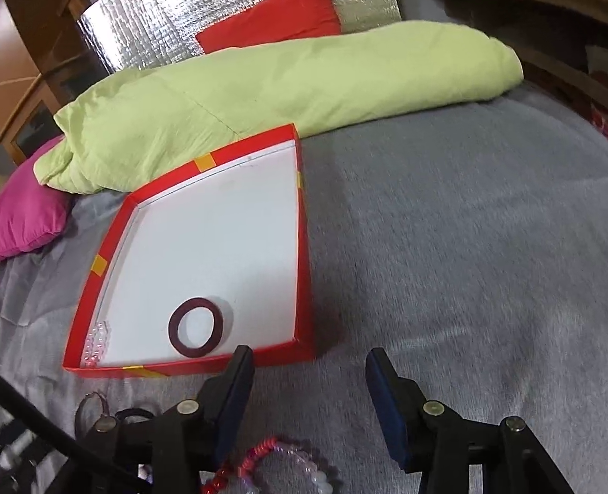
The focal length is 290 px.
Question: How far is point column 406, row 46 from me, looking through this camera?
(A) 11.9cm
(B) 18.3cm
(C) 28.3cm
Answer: C

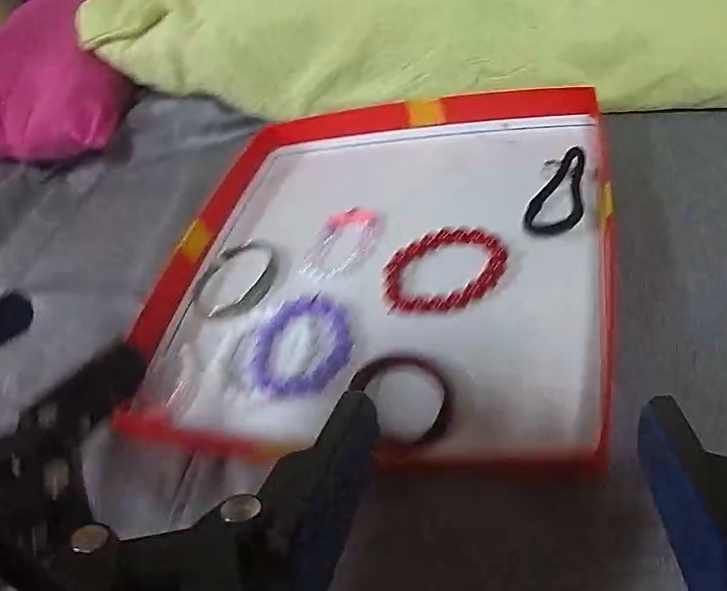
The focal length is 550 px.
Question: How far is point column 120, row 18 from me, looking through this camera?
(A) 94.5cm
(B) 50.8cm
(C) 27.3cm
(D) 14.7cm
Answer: B

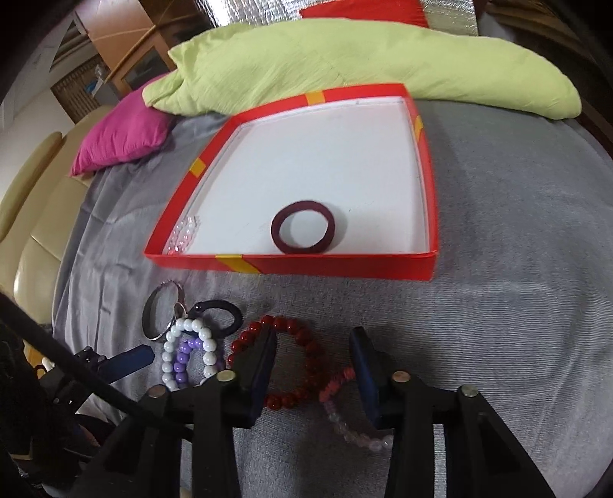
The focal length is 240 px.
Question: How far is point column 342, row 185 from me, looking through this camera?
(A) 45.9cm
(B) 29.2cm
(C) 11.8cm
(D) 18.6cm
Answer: D

